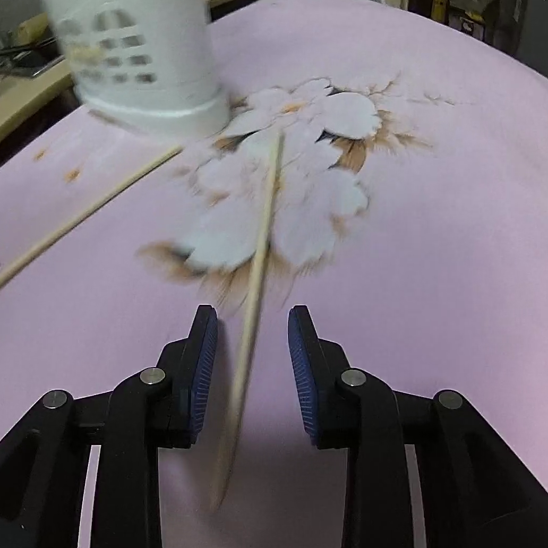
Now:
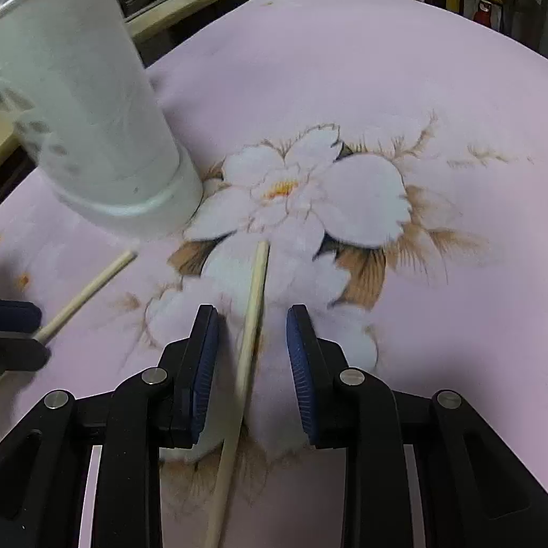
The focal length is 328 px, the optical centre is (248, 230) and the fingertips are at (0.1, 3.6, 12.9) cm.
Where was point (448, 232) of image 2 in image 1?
[409, 136]
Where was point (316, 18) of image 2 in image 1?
[315, 14]
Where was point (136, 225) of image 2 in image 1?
[182, 130]
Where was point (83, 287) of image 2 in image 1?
[134, 171]
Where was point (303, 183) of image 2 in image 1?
[307, 105]
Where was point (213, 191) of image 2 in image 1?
[239, 113]
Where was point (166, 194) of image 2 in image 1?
[210, 103]
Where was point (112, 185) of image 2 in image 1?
[173, 91]
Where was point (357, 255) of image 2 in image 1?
[346, 141]
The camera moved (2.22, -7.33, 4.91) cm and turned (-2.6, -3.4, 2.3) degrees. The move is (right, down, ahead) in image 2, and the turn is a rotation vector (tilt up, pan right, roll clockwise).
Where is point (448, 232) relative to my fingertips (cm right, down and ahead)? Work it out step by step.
In image 1: (409, 136)
Lens distortion: too large to triangulate
Depth by eye ≈ 12.5 cm
Right of the camera ≈ 8.9 cm
Down from the camera ≈ 0.1 cm
Offset = (right, down, depth) − fingertips = (8.9, 0.1, 12.5) − (0.1, 3.6, 12.9) = (8.8, -3.5, -0.4) cm
Between the fingers? no
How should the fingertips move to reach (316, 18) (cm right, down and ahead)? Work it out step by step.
In image 1: (315, 14)
Lens distortion: too large to triangulate
Depth by eye ≈ 25.1 cm
Right of the camera ≈ 6.3 cm
Down from the camera ≈ -19.5 cm
Offset = (right, down, depth) − fingertips = (6.3, -19.5, 25.1) − (0.1, 3.6, 12.9) = (6.2, -23.1, 12.2) cm
Between the fingers? no
